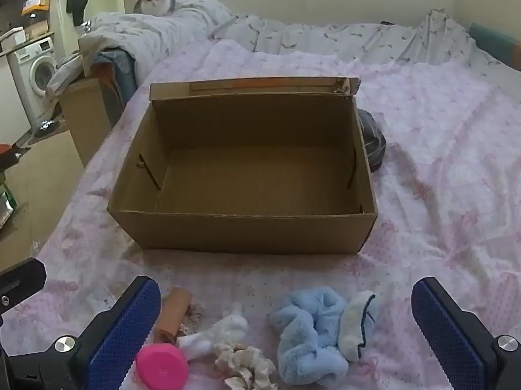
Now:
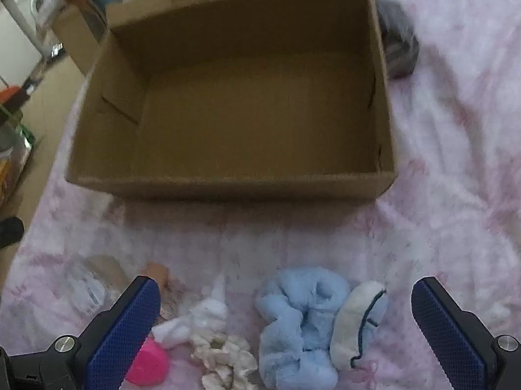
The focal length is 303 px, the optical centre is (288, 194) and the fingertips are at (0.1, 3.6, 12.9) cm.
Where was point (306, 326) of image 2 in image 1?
[317, 328]
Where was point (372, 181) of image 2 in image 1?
[360, 219]
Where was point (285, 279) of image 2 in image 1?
[296, 295]
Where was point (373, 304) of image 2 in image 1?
[369, 301]
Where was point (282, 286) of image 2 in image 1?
[294, 300]
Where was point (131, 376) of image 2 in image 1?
[149, 382]
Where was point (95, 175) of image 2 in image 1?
[134, 209]
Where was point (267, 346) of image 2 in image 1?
[288, 340]
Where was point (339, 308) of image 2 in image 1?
[343, 311]
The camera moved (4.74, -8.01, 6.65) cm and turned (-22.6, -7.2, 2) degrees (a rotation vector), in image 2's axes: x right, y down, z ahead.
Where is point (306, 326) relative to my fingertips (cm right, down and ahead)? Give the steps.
Match in image 1: (317, 328)
Lens distortion: small
Without the rotation = (317, 328) rotated by (22.6, 7.2, -2) degrees = (355, 200)
Parallax in y = 200 - 326 = -126 px
Pixels from centre = 200 - 194 = 6 px
Depth = (focal length · move down - pixels from centre · move ahead) / parallax = (303 · (-8.01) - 6 · 6.65) / (-126) = (-2427.03 - 39.9) / (-126) = -2466.93 / (-126) = 19.6 cm
Right of the camera ≈ 1.2 cm
Down from the camera ≈ 9.2 cm
Offset = (right, down, depth) - fingertips = (1.2, 9.2, 19.6) - (0.1, 3.6, 12.9) = (1.1, 5.6, 6.7) cm
Would closing now pinch that exact spot? no
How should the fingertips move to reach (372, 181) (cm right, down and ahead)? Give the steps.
Match in image 1: (360, 219)
Lens distortion: small
Without the rotation = (360, 219) rotated by (22.6, 7.2, -2) degrees = (406, 91)
Parallax in y = 91 - 181 = -90 px
Pixels from centre = 91 - 194 = -103 px
Depth = (focal length · move down - pixels from centre · move ahead) / parallax = (303 · (-8.01) - (-103) · 6.65) / (-90) = (-2427.03 - (-684.95)) / (-90) = -1742.08 / (-90) = 19.4 cm
Right of the camera ≈ 5.5 cm
Down from the camera ≈ -0.9 cm
Offset = (right, down, depth) - fingertips = (5.5, -0.9, 19.4) - (0.1, 3.6, 12.9) = (5.4, -4.5, 6.5) cm
Would closing now pinch that exact spot? no
